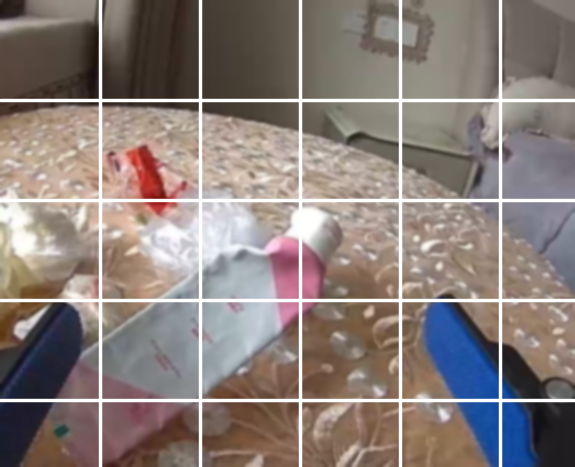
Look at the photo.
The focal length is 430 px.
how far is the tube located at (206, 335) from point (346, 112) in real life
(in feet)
4.6 feet.
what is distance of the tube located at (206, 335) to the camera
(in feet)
0.6 feet.
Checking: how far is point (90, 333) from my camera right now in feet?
0.6 feet.
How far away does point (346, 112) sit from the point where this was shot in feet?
4.9 feet.
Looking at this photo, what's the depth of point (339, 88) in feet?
4.9 feet.
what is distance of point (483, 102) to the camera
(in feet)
4.5 feet.
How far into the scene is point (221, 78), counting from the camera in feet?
4.7 feet.
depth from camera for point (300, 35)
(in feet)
4.6 feet.
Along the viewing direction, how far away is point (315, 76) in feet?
4.8 feet.
